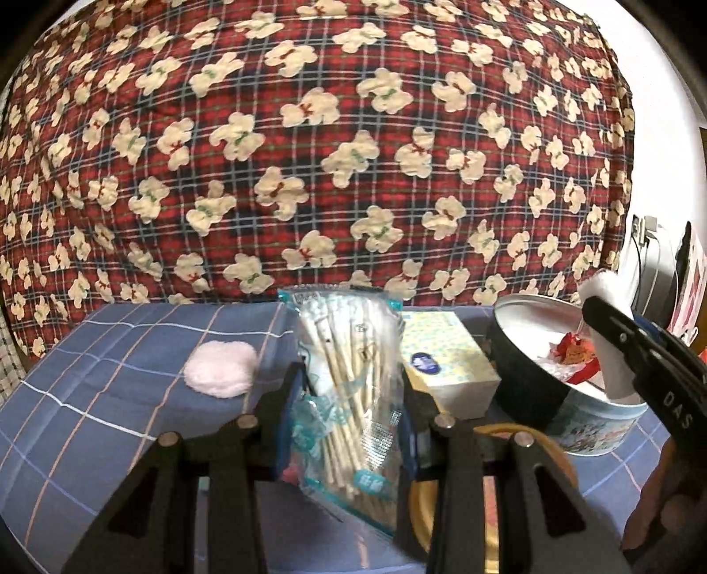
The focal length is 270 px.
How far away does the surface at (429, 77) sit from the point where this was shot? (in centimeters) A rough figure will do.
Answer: 27 centimeters
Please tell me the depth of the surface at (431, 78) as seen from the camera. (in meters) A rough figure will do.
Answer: 0.28 meters
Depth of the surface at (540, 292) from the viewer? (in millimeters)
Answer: 485 millimeters
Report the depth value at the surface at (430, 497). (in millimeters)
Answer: 117 millimeters
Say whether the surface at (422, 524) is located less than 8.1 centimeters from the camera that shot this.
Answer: no
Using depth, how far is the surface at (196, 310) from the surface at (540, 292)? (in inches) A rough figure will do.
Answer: 27 inches
